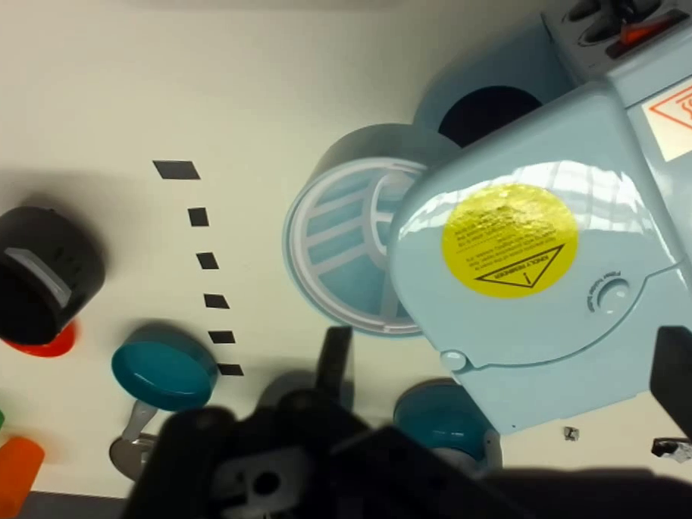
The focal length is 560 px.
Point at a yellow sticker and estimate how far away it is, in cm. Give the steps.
Location: (510, 240)
Edges: (441, 240), (577, 240)
Apparent span = 577 - 441 = 136 px
True span ≈ 6.4 cm
Distance from the camera = focal length * true span / apparent span = 560 * 6.4 / 136 = 26.4 cm
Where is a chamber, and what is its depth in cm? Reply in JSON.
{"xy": [344, 250], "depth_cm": 33.2}
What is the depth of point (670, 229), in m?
0.26
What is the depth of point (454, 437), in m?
0.57
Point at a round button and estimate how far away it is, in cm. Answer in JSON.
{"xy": [614, 296], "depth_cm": 27.7}
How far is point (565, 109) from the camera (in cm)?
23.3
